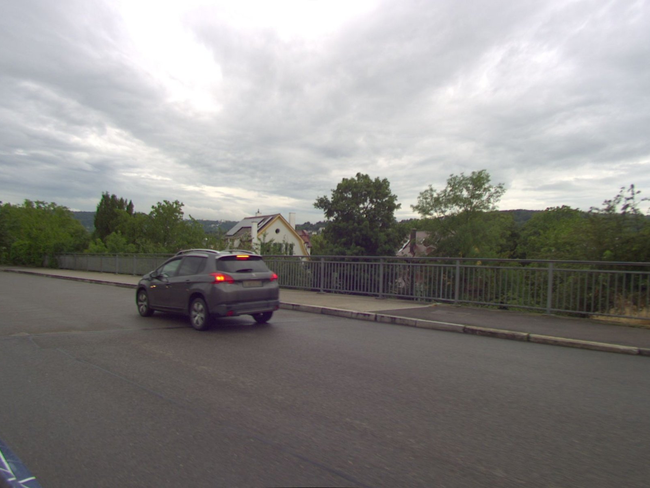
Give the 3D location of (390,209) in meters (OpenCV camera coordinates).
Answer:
(5.31, -2.75, 33.24)

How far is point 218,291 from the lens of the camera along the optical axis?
7.26 meters

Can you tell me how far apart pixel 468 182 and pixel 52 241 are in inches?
1360

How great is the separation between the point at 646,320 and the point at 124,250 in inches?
1136

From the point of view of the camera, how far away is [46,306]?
11179 millimetres

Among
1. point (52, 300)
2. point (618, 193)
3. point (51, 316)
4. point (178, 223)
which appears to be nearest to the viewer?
point (51, 316)

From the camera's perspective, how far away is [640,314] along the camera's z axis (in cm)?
891

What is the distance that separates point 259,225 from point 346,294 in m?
38.4

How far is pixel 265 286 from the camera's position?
22.9 feet

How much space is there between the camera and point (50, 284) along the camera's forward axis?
19.9m

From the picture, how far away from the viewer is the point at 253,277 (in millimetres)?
6918

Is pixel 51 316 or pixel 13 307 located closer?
pixel 51 316

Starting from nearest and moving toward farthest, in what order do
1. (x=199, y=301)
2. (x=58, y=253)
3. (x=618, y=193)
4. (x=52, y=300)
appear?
(x=199, y=301)
(x=618, y=193)
(x=52, y=300)
(x=58, y=253)

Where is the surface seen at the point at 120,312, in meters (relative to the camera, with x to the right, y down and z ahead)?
(-5.13, 1.68, 10.07)

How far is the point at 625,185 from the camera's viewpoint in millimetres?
10577

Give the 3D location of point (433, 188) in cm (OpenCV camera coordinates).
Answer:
(976, -485, 3684)

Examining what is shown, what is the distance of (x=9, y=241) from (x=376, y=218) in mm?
36276

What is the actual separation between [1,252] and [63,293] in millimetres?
32484

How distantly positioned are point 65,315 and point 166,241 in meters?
30.8

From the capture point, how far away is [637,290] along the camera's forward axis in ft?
32.1

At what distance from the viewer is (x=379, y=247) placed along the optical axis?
105 feet

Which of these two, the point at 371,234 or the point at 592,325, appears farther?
the point at 371,234

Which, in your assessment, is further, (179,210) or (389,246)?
(179,210)
